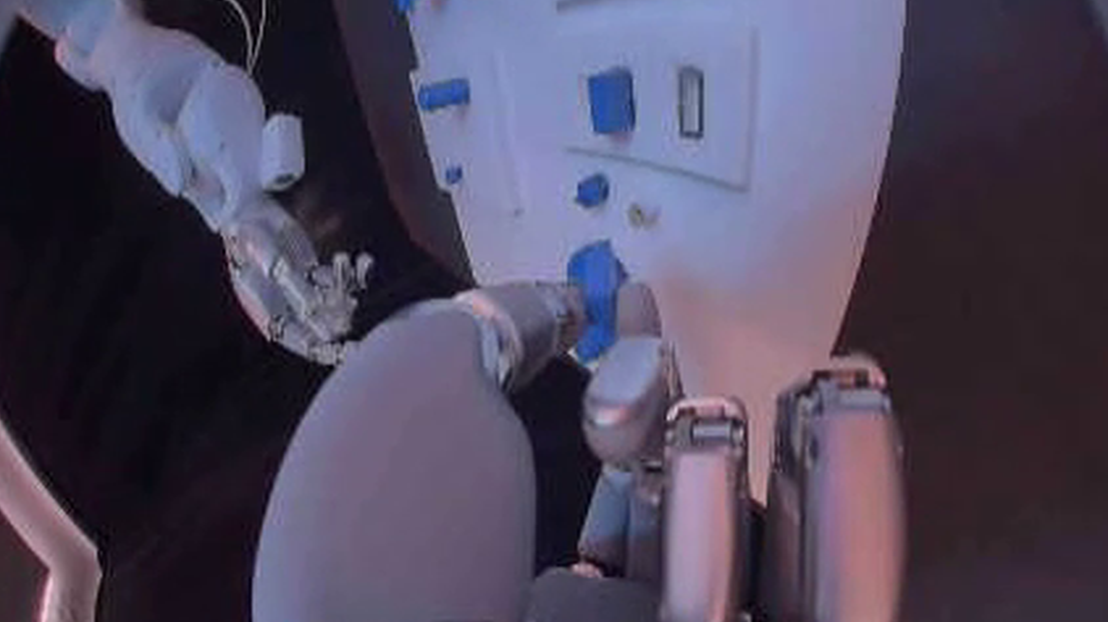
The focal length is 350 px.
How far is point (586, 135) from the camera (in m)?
0.189
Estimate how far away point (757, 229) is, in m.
0.143
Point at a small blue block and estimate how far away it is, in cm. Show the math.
Pixel: (610, 93)
Edge pixels: (611, 69), (611, 132)
Span in pixels = 132 - 69 = 63 px
Actual span: about 2.5 cm
Distance = focal length * actual span / span in pixels = 350 * 2.5 / 63 = 13.9 cm
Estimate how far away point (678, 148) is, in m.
0.150
